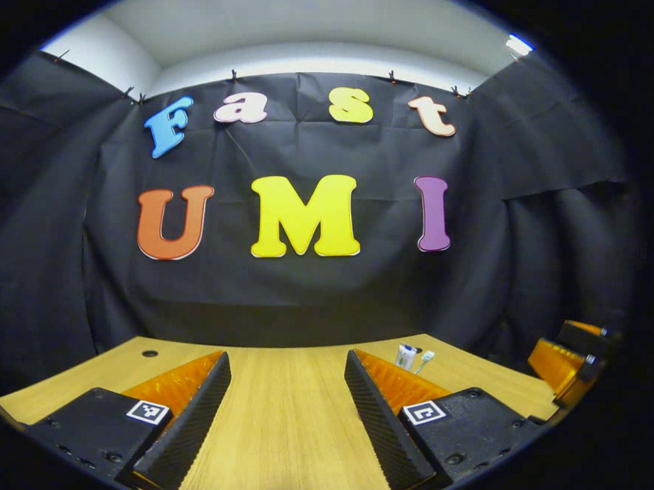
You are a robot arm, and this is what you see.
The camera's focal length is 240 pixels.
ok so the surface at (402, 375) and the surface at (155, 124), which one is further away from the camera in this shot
The surface at (155, 124).
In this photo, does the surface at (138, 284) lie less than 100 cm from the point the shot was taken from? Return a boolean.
True
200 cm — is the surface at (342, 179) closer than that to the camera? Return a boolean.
True
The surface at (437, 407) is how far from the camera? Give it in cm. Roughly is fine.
7 cm.
